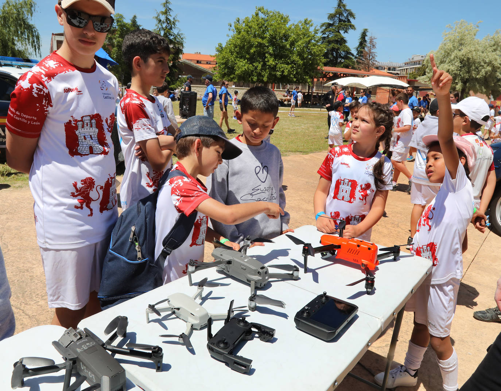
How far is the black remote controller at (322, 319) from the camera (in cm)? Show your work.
Opposite edges: (294, 321), (358, 307)
Real size ≈ 25.1 cm
Size in the image = √((358 - 294)² + (321 - 307)²) = 66 px
Focal length ≈ 340 px
Distance = focal length × real size / size in the image = 340 × 25.1 / 66 = 129.3 cm
